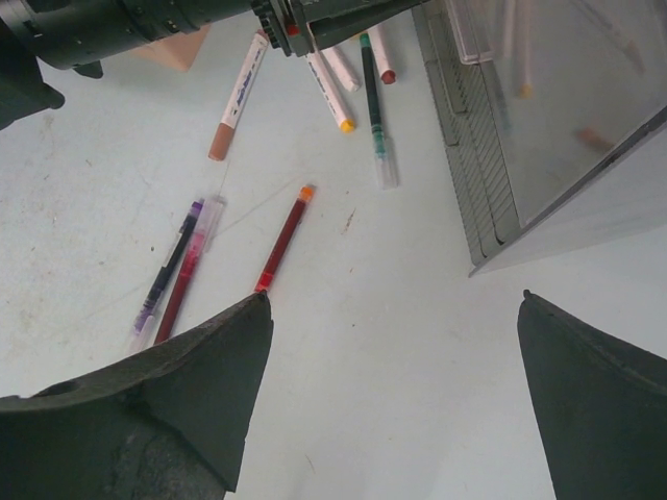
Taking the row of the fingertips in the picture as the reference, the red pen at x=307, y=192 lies above it.
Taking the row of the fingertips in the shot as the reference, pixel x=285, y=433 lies below it.
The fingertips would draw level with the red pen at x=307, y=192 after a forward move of 190 mm.
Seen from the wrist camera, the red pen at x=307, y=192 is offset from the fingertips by 73 mm to the left.
